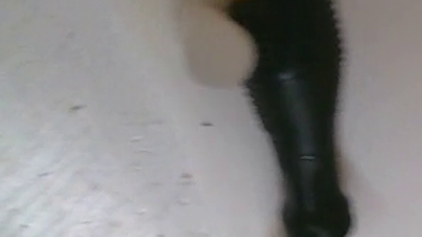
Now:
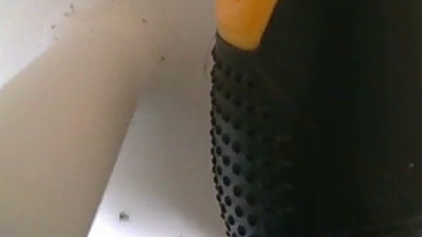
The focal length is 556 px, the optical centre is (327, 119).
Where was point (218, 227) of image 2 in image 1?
[277, 170]
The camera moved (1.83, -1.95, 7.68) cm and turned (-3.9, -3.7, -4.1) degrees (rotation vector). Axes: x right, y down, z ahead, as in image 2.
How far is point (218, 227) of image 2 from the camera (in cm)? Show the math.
Same point in image 1: (277, 170)
Lens distortion: small
With the camera's turn undone = (277, 170) rotated by (3.9, 3.7, 4.1) degrees = (311, 130)
Disparity in y = 130 − 227 = -97 px
Pixels from centre = 130 − 119 = 11 px
Depth = (focal length × move down − pixels from centre × move ahead) / disparity = (556 × (-1.95) − 11 × 7.68) / (-97) = (-1084.2 − 84.48) / (-97) = -1168.68 / (-97) = 12.0 cm
